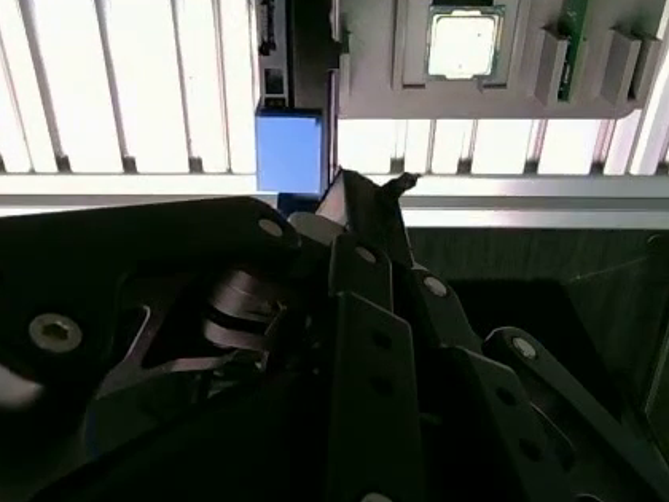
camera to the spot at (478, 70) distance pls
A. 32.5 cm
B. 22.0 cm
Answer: A.
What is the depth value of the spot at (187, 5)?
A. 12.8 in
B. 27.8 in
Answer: A.
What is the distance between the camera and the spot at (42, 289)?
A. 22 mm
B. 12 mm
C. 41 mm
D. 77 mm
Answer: D.
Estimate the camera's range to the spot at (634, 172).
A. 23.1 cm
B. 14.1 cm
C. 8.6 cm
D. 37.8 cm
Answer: D.
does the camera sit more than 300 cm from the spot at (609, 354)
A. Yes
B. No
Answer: B.
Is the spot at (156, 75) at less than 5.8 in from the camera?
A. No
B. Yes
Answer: A.
